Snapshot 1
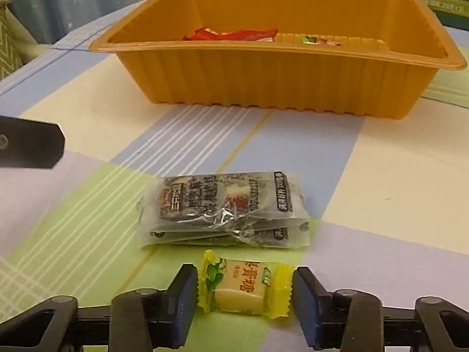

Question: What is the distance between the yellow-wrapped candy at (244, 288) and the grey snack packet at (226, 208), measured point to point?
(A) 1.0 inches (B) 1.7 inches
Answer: (B) 1.7 inches

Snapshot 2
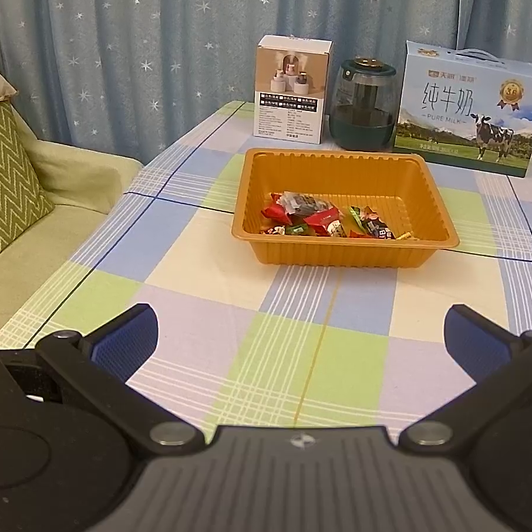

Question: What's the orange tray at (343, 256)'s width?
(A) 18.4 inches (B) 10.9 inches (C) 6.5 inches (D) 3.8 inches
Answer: (B) 10.9 inches

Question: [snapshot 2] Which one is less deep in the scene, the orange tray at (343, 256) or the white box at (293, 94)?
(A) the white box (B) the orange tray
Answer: (B) the orange tray

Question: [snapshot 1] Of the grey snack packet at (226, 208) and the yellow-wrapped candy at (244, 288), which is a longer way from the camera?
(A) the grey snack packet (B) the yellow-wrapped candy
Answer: (A) the grey snack packet

